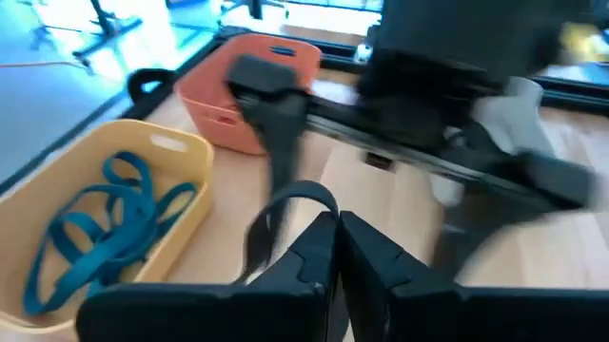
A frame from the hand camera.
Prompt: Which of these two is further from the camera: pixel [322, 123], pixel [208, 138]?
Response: pixel [208, 138]

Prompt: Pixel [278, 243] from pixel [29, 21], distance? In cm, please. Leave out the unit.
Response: 380.8

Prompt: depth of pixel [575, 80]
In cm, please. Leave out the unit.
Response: 54.2

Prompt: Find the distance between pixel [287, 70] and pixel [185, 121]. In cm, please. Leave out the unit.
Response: 36.9

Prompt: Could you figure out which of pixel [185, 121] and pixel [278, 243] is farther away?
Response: pixel [185, 121]

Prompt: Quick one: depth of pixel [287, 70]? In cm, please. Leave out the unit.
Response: 14.9

